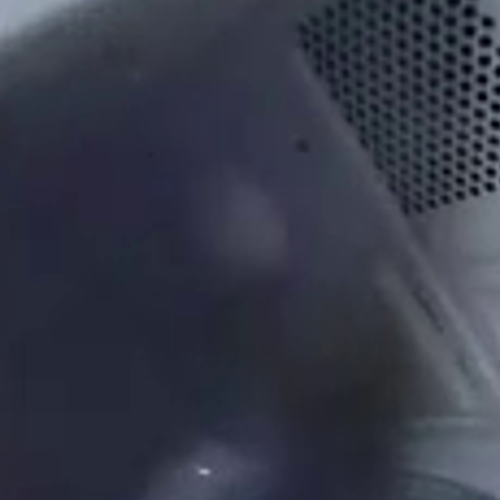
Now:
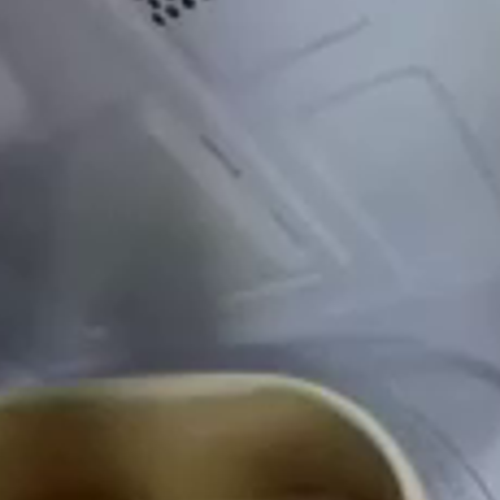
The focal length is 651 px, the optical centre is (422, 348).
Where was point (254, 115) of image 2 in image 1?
[465, 292]
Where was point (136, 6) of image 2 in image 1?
[391, 197]
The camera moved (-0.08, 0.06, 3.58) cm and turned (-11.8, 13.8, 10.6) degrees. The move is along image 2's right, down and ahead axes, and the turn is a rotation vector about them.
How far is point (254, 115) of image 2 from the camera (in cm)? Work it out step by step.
Match in image 1: (465, 292)
Lens distortion: too large to triangulate
Estimated depth: about 13.2 cm
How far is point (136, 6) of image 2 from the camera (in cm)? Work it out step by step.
Match in image 1: (391, 197)
Lens distortion: too large to triangulate
Estimated depth: about 11.4 cm
